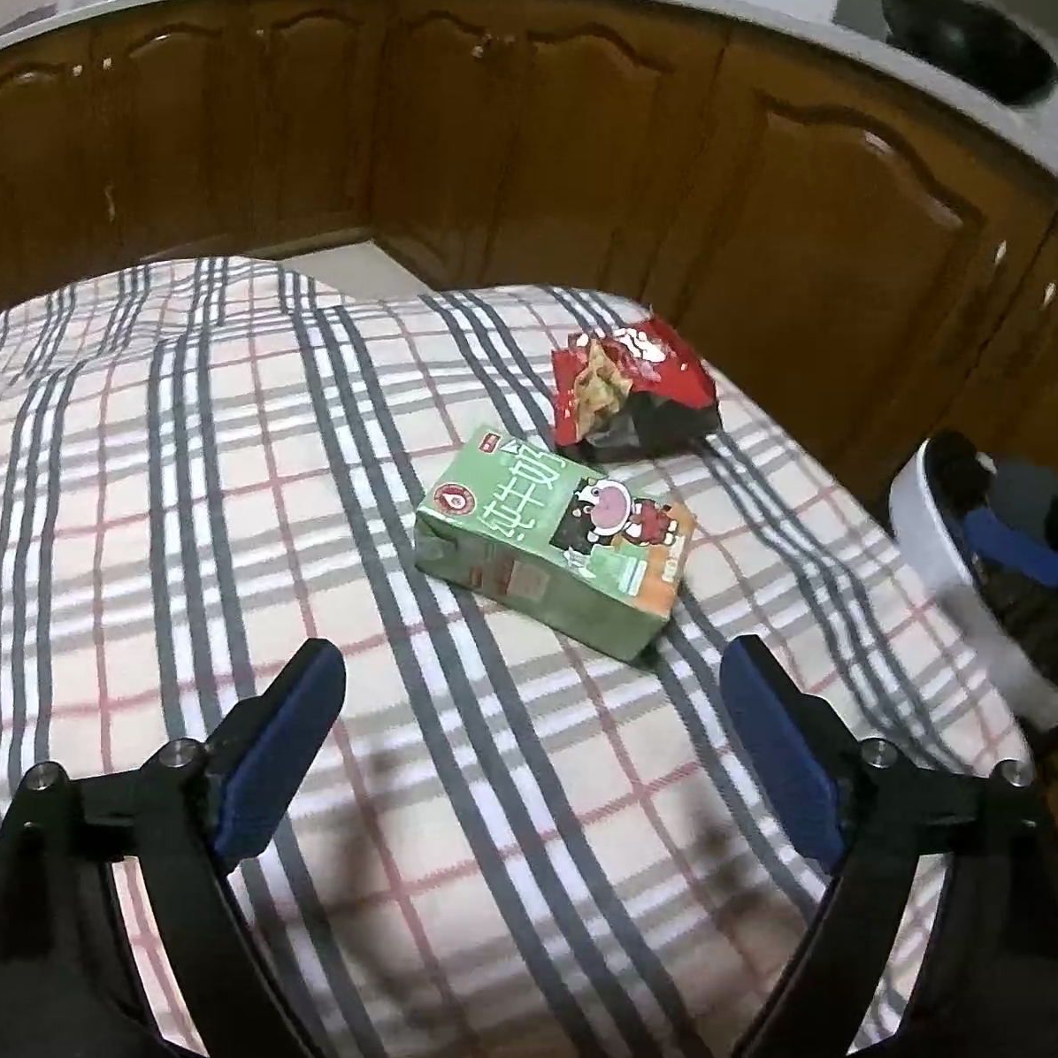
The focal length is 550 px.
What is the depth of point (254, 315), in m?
0.374
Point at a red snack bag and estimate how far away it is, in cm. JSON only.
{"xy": [630, 387], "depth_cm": 21.9}
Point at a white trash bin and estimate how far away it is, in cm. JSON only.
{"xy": [987, 595], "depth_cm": 18.6}
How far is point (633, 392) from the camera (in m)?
0.219
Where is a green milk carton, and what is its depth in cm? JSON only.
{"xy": [554, 550], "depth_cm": 16.9}
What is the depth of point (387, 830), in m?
0.130
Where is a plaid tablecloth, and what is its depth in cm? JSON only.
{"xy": [111, 480], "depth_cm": 18.1}
